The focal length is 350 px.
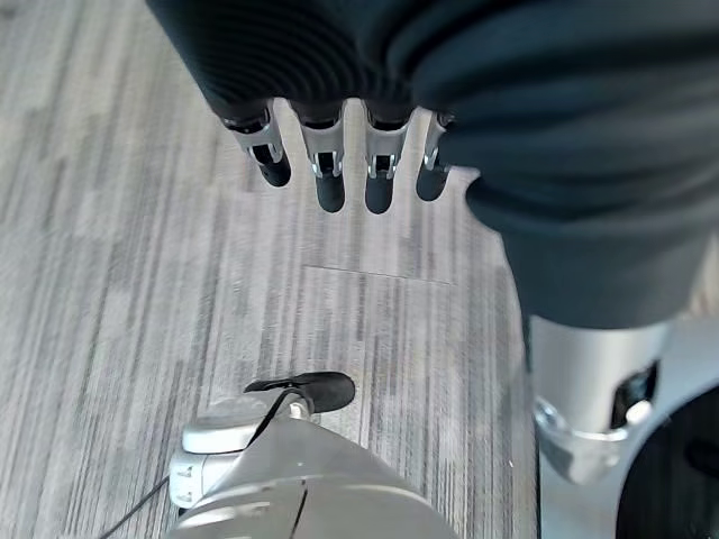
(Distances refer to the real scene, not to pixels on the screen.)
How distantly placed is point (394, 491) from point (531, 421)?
1.857 ft

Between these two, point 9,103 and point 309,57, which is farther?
point 9,103

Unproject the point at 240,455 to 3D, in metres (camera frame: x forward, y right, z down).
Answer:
(0.223, -0.081, 0.106)

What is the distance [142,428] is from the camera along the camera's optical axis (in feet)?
1.776

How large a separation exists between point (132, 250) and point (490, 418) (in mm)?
679

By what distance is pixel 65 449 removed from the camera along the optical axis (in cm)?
52.0

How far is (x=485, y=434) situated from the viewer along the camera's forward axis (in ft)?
2.054

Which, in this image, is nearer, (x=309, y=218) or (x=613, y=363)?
(x=613, y=363)

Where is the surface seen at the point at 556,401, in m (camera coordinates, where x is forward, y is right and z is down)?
(0.076, 0.040, 0.024)

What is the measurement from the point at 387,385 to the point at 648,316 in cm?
57.5

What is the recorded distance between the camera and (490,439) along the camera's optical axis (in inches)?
24.61

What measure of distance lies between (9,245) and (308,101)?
72.2 centimetres

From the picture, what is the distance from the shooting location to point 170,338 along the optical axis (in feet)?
1.874

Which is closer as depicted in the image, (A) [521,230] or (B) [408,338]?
(A) [521,230]

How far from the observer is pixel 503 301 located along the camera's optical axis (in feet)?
2.221

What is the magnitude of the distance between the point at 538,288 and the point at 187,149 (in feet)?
2.303

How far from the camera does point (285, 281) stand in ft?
2.009

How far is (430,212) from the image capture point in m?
0.685

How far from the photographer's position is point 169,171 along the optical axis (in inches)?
24.01

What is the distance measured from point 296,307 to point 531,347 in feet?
1.822

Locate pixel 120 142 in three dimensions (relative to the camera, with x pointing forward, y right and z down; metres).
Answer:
(0.603, -0.426, -0.253)
